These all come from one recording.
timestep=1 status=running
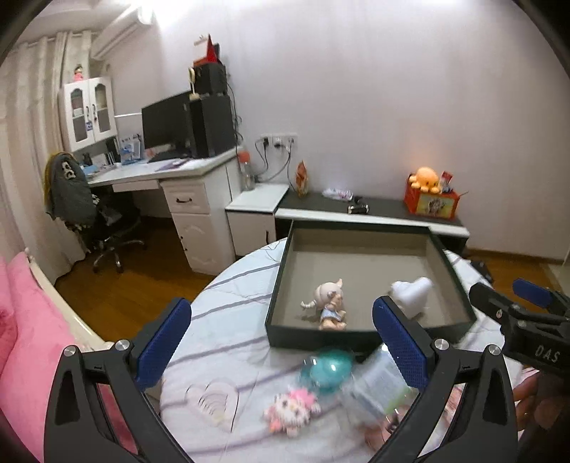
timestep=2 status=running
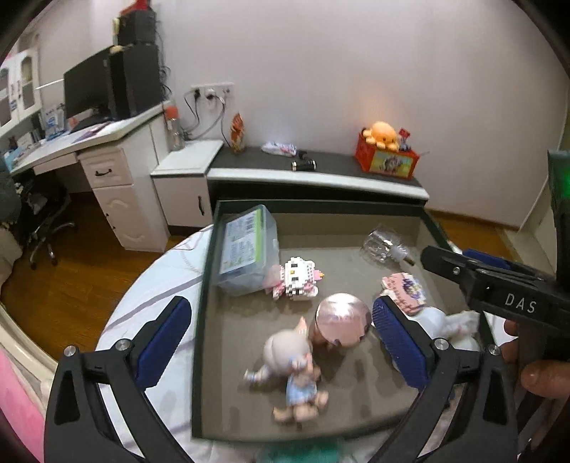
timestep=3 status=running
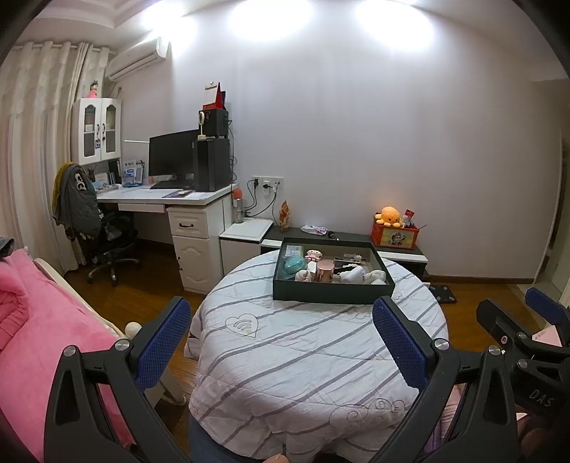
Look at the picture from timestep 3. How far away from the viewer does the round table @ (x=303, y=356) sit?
approximately 13 inches
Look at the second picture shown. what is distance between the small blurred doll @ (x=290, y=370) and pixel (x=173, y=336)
approximately 4 inches
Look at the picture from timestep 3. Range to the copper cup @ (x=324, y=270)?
approximately 20 inches
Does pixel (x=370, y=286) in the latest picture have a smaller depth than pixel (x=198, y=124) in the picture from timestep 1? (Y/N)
Y
